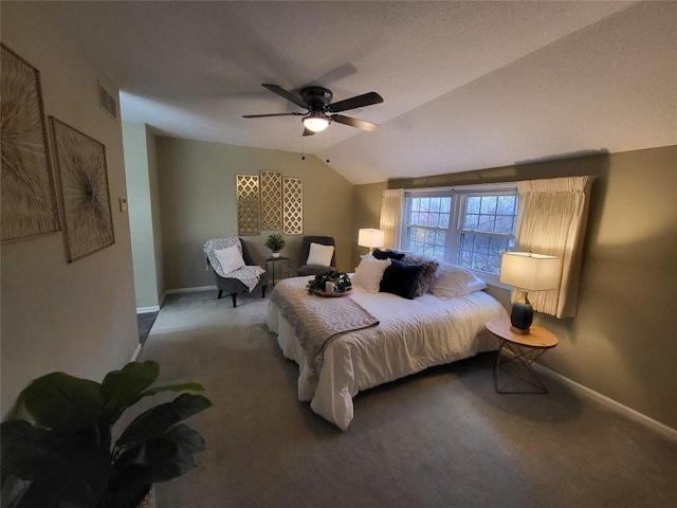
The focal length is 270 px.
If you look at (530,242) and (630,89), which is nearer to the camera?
(630,89)

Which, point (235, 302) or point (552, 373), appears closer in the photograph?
point (552, 373)

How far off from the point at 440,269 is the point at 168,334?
126 inches

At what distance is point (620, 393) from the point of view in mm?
2148

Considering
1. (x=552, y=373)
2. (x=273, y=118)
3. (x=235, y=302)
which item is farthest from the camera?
(x=235, y=302)

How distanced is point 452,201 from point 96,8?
3.55 m

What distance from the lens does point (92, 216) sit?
181cm

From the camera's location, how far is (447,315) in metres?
2.50

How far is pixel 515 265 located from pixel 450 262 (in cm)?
142

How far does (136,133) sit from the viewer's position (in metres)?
3.48

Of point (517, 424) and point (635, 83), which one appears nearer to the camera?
point (635, 83)

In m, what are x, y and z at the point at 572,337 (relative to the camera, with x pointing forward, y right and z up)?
(2.43, 2.07, -0.73)

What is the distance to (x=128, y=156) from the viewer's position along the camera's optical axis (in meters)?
3.48

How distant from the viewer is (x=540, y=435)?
187 centimetres

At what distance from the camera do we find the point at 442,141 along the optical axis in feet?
9.98

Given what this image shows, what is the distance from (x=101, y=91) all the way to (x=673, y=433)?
4765 mm

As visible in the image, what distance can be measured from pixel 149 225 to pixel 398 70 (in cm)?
357

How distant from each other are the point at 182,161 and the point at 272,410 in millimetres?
3984

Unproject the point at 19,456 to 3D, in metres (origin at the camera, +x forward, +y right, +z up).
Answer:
(0.77, -0.90, -0.57)

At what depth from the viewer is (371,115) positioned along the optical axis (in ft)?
9.71

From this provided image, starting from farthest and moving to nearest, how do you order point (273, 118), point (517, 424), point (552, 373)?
point (273, 118) → point (552, 373) → point (517, 424)

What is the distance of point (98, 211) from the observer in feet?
6.33

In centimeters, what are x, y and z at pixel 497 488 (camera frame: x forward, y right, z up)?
(151, 87, -129)
